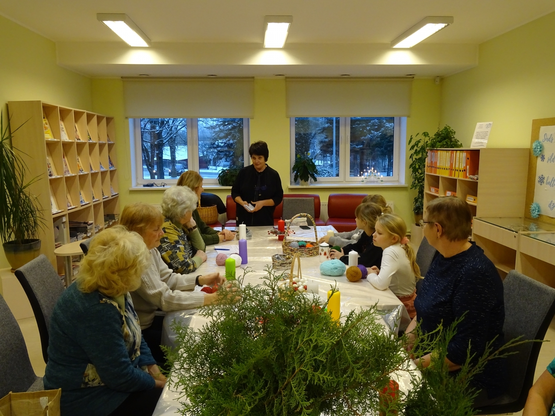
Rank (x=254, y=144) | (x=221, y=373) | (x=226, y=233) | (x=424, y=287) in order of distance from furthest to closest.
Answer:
(x=254, y=144)
(x=226, y=233)
(x=424, y=287)
(x=221, y=373)

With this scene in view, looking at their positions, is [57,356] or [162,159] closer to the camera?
[57,356]

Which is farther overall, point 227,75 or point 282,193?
point 227,75

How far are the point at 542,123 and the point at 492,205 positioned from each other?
933 mm

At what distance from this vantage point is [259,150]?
4395mm

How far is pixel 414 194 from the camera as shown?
6.74 metres

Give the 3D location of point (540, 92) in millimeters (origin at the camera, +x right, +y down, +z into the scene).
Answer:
(2654, -1167, 4195)

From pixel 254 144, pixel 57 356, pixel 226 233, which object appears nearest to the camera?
pixel 57 356

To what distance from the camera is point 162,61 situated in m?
5.20

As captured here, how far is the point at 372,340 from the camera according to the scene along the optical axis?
0.86m

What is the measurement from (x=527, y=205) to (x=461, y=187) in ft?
2.37

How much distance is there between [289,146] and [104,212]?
9.87 ft

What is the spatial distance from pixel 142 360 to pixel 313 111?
5144 millimetres

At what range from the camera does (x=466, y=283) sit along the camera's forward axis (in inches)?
64.0

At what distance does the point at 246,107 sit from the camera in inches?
250

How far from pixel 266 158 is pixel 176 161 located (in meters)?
2.75

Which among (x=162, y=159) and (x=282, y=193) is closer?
(x=282, y=193)

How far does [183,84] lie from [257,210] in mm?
2861

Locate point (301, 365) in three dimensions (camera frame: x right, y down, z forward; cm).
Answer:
(5, 29, 78)

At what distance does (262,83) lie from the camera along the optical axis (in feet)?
20.8

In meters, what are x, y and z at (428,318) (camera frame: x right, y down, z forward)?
(0.64, 0.47, 1.78)

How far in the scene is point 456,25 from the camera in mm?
4445

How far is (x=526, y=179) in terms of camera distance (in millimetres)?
4402
